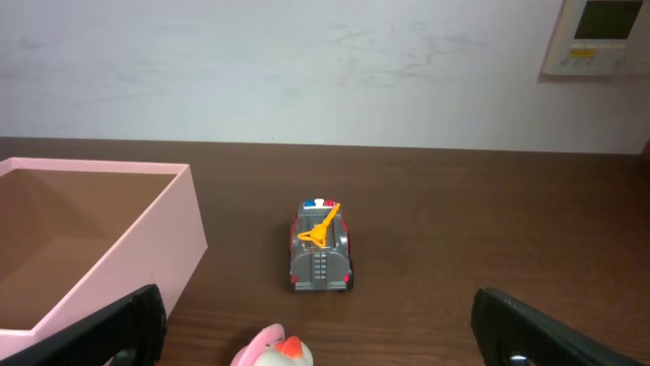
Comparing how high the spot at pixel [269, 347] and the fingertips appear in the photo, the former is lower.
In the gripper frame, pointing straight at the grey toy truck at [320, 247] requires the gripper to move down.
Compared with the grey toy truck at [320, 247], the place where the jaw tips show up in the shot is lower.
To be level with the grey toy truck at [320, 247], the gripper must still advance 0.15 m.
